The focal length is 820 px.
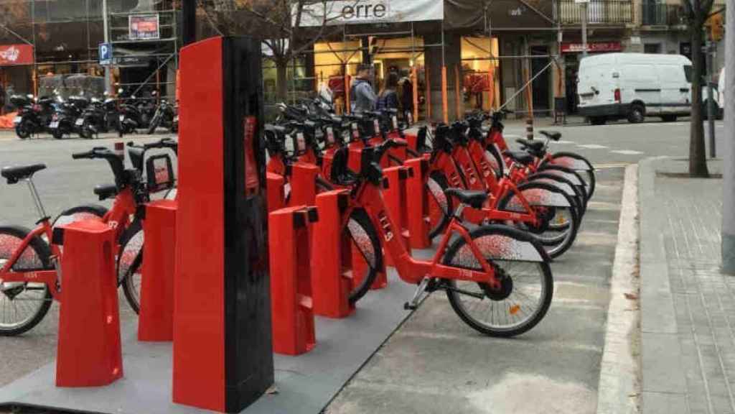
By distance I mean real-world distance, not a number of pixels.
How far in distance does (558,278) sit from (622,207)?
11.7 feet

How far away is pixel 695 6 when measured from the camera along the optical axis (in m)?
11.7

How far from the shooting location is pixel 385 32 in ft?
96.7

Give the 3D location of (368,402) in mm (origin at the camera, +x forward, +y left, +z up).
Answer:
(4273, -6, -1014)

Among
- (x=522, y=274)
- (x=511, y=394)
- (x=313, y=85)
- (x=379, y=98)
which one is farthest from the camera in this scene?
(x=313, y=85)

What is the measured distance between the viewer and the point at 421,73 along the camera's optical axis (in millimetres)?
31719

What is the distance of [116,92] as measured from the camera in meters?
33.1

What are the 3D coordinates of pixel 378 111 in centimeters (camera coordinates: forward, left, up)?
(1072, -15, 125)

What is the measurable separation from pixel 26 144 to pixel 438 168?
64.3ft

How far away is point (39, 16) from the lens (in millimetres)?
34562

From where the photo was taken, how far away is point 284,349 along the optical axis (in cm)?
491

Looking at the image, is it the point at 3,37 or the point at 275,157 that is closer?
the point at 275,157

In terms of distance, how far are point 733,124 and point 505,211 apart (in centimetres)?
193

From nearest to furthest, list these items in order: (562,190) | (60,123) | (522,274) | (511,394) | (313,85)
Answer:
(511,394) → (522,274) → (562,190) → (60,123) → (313,85)

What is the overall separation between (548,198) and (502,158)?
2723mm

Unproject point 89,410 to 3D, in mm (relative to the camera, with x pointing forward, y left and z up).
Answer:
(4141, 1402, -1025)

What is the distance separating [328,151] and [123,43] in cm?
2504

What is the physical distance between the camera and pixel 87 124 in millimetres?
25672

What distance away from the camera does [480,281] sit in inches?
205

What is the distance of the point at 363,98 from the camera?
39.2 feet

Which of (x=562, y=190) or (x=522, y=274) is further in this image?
(x=562, y=190)

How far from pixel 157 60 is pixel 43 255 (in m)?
28.4

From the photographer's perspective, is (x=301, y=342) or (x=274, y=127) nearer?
(x=301, y=342)
